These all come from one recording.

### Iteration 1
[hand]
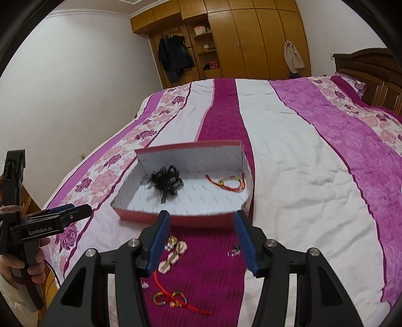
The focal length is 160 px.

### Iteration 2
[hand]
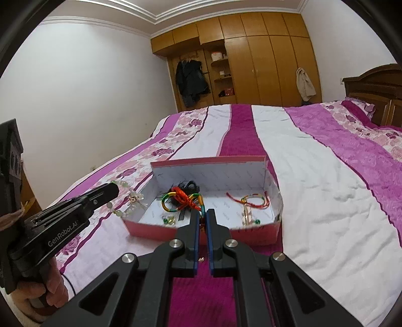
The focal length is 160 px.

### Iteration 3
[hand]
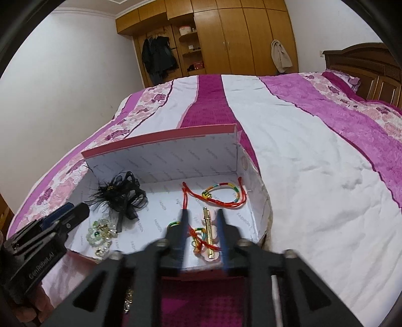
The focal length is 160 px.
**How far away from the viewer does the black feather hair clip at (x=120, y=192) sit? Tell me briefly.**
Depth: 18.8 cm.

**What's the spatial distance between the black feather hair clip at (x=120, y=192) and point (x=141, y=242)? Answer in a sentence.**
The distance is about 7.2 cm.

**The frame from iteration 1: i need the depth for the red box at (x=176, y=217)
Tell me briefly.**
23.8 cm.

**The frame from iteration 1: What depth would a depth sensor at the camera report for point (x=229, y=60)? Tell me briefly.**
Looks like 195.6 cm.

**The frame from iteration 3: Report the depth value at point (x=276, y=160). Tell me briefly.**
Around 23.8 cm.

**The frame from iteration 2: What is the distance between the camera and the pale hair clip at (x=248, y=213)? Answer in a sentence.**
The camera is 27.3 cm from the pale hair clip at (x=248, y=213).

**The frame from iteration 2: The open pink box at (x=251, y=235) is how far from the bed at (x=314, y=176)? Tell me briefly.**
About 25.9 cm apart.

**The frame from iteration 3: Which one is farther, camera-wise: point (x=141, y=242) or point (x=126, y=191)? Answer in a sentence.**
Point (x=126, y=191) is farther.

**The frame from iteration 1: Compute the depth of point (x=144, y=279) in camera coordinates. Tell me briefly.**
Around 19.6 cm.

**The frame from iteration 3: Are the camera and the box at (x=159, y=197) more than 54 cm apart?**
no

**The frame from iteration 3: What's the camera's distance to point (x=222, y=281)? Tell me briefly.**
Looks like 11.5 cm.

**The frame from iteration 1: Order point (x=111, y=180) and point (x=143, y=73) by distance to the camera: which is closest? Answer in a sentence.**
The nearer one is point (x=111, y=180).

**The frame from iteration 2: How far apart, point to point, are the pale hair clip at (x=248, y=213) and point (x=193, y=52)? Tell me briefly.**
Somewhere around 347.7 cm.

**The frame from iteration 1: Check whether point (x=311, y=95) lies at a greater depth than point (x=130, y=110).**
no

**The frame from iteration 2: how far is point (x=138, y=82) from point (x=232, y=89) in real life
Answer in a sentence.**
My estimate is 165.0 cm.

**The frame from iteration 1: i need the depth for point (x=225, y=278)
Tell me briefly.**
Roughly 18.1 cm from the viewpoint.

